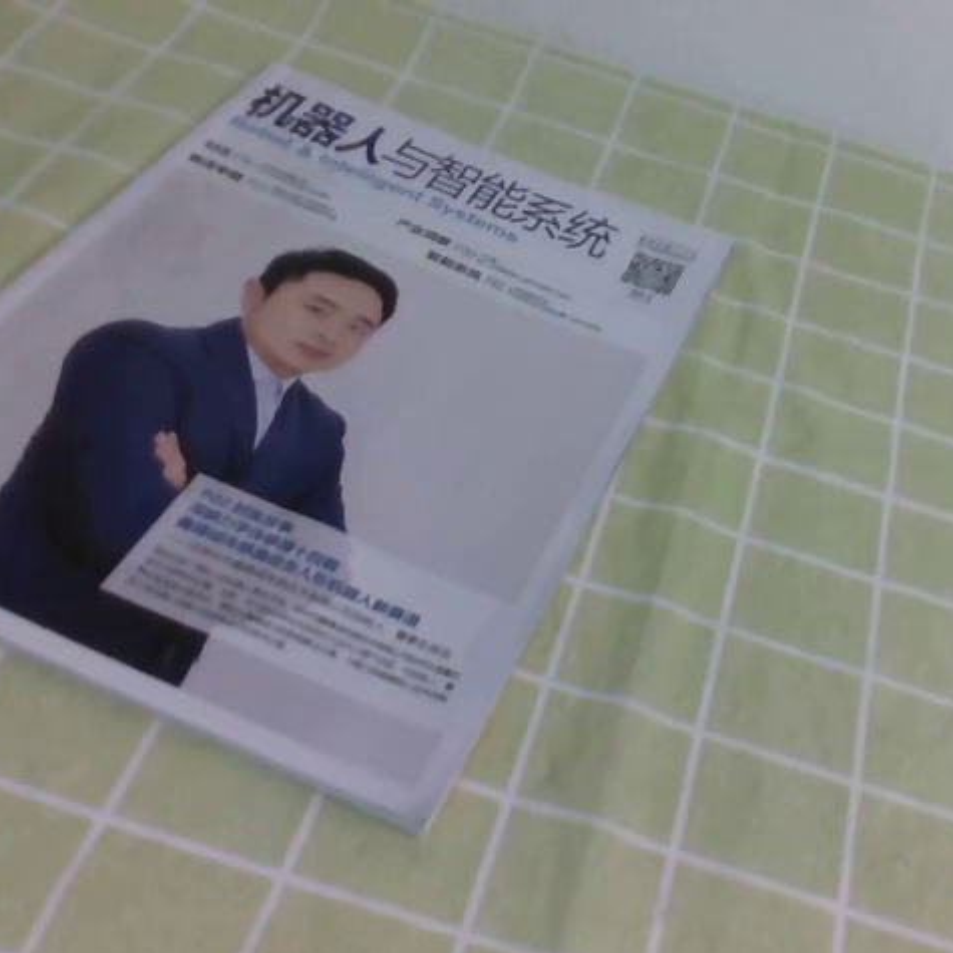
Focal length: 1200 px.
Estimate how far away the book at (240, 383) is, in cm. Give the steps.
Physical size ~ 21.7 cm
Edges: (16, 281), (578, 539)
Size in the image = sqrt((578 - 16)**2 + (539 - 281)**2) = 618 px
Distance = focal length * physical size / size in the image = 1200 * 21.7 / 618 = 42.1 cm
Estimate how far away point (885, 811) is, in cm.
36.0
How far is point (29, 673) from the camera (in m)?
0.336
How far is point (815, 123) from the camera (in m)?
0.586
